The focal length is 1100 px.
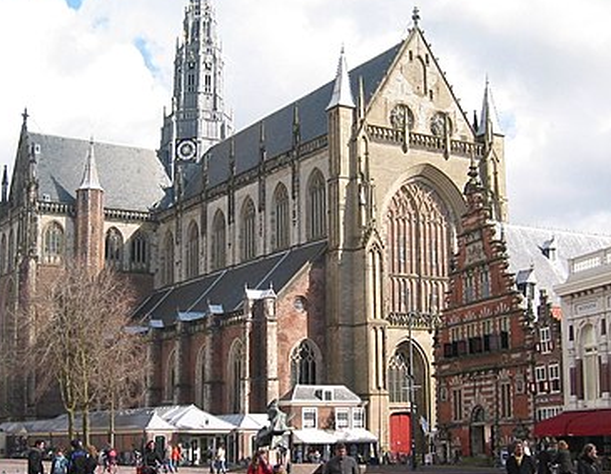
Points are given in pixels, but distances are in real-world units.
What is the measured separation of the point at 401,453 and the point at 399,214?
51.2ft

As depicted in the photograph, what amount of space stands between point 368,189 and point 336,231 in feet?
10.9

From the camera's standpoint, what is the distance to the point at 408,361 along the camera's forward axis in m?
70.9

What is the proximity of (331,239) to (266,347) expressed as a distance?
317 inches

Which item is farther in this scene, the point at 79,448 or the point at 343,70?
the point at 343,70

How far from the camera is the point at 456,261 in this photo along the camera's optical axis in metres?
60.9

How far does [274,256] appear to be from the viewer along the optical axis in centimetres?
7818

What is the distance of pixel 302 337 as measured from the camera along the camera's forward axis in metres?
70.1

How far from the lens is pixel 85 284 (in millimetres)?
72848

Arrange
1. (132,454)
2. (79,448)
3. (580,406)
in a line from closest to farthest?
(79,448)
(580,406)
(132,454)

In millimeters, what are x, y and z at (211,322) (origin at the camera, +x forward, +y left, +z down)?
(75112, 6437, 5870)

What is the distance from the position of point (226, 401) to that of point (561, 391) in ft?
95.0

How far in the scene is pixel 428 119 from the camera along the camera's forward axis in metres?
74.8

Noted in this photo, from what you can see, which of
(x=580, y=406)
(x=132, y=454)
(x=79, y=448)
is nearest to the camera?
(x=79, y=448)

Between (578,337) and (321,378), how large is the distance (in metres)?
24.7

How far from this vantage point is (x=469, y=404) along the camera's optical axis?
193 feet

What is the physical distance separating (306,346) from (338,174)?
440 inches

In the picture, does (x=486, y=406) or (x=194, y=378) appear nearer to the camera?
(x=486, y=406)

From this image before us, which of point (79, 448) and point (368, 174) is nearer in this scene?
point (79, 448)

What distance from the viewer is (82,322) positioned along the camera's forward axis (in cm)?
6449

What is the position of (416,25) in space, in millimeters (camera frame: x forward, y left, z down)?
(75698, -7579, -14389)

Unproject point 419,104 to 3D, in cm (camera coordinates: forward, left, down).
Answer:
(7465, -772, -894)

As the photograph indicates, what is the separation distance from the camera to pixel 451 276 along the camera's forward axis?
61.4 m
